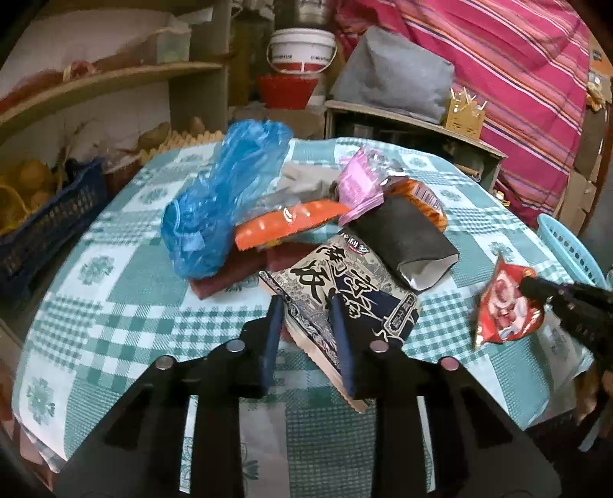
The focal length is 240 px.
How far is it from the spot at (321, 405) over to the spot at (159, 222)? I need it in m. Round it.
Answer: Straight-line distance, the spot at (321, 405) to the spot at (159, 222): 0.25 m.
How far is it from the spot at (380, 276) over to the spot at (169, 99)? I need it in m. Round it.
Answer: Straight-line distance, the spot at (380, 276) to the spot at (169, 99): 0.99 m.
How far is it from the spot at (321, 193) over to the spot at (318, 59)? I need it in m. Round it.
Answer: Straight-line distance, the spot at (321, 193) to the spot at (318, 59): 0.89 m.
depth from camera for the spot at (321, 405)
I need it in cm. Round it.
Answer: The spot at (321, 405) has a depth from the camera of 11 cm.
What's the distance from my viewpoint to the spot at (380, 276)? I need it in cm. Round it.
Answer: From where the picture was taken, the spot at (380, 276) is about 16 cm away.
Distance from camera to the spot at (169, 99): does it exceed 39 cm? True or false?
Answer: true
